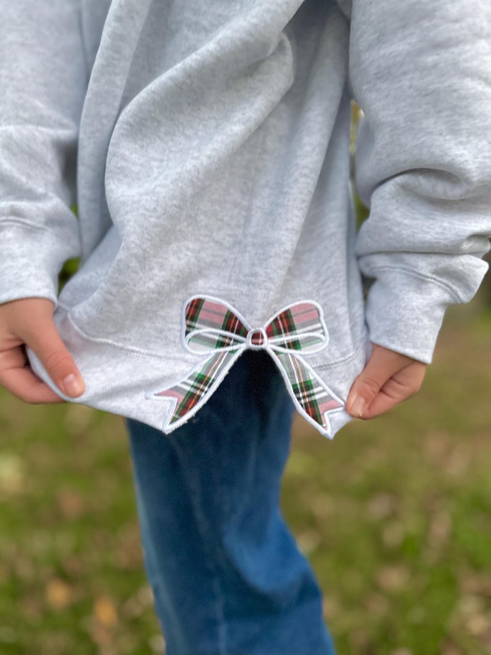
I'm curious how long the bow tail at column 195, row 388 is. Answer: 7.3 cm
